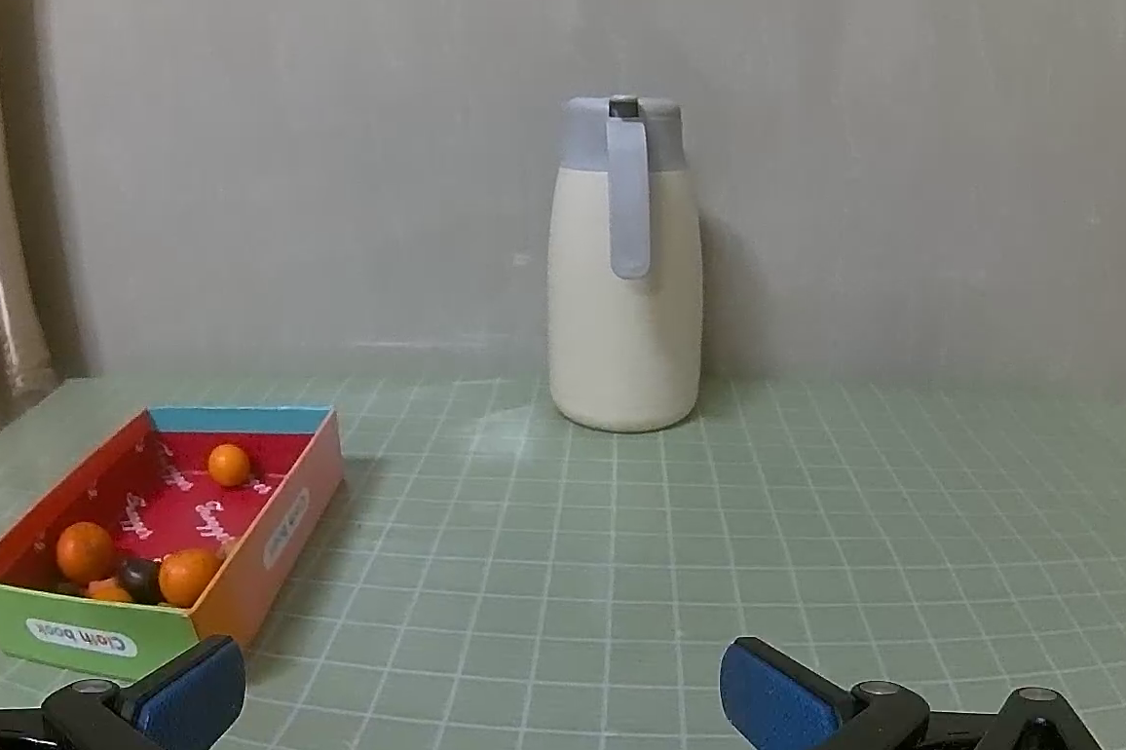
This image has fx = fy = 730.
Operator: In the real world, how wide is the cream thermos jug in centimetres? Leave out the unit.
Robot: 11.9
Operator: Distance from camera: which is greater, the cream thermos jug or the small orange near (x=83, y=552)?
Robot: cream thermos jug
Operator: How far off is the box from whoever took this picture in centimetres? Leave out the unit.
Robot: 52.2
